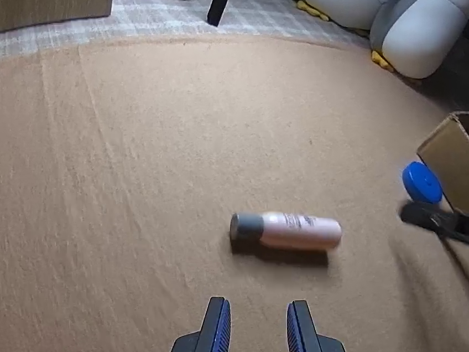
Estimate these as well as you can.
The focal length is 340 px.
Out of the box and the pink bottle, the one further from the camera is the box.
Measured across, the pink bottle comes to 0.023 metres.
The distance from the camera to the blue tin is 0.307 metres.
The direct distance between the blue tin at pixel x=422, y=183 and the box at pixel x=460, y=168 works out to 0.057 metres.
